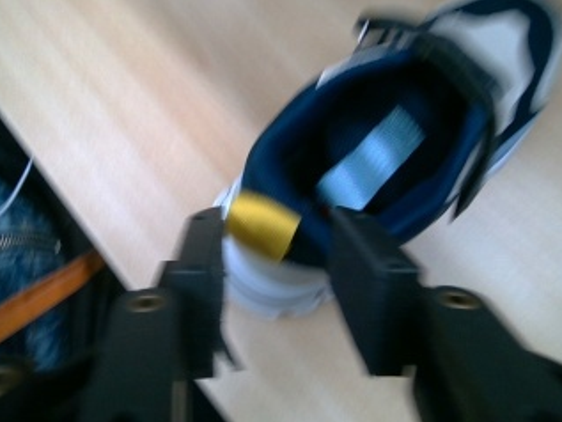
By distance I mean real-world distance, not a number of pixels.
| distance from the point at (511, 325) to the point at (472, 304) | 7.0 inches |
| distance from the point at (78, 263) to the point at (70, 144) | 3.5 inches |
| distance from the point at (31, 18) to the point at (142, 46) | 3.3 inches |
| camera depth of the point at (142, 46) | 9.7 inches |
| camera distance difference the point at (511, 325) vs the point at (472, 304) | 5.8 inches |
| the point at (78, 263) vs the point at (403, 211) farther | the point at (78, 263) |
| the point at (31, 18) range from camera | 9.8 inches |
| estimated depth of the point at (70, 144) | 9.2 inches |
